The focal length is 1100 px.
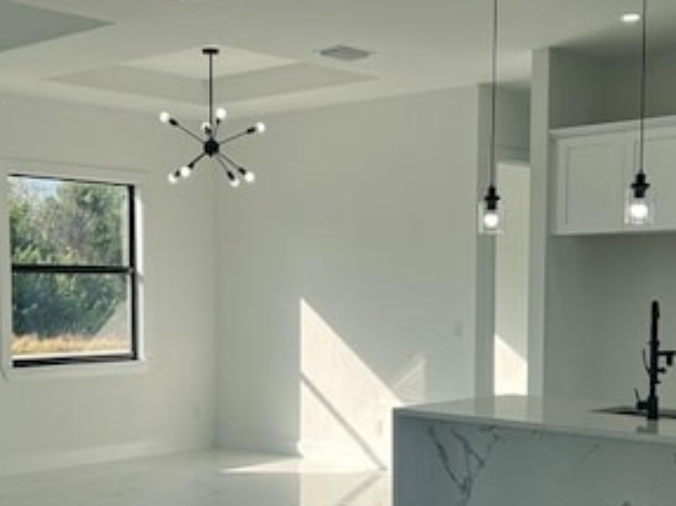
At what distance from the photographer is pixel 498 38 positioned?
6.67m

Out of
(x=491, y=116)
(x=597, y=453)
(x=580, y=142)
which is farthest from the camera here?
(x=491, y=116)

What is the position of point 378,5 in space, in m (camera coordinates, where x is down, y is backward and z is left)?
(-1.27, -5.86, -0.20)

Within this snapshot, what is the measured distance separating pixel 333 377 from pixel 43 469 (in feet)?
8.05

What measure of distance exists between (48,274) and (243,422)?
220 centimetres

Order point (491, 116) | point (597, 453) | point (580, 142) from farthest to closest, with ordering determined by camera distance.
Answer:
point (491, 116) > point (580, 142) > point (597, 453)

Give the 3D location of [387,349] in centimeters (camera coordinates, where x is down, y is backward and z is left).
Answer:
(77, -875, -39)

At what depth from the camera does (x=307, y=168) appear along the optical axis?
30.6 ft

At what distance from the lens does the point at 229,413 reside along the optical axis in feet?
32.4

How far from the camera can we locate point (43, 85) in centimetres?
827

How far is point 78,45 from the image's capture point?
676 cm

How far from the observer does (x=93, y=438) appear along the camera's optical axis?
898 centimetres

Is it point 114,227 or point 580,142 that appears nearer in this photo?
point 580,142

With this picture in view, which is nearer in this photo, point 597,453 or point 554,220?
point 597,453

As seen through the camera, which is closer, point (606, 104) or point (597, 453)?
point (597, 453)

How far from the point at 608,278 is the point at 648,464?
278 cm

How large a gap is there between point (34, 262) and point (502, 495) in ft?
16.2

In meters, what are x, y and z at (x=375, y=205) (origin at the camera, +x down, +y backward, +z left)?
(-0.37, -8.86, -0.30)

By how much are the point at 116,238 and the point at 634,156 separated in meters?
4.57

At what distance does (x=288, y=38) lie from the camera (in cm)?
658

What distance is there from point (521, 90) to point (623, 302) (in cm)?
200

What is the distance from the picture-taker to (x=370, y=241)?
8884mm

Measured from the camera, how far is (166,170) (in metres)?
9.60
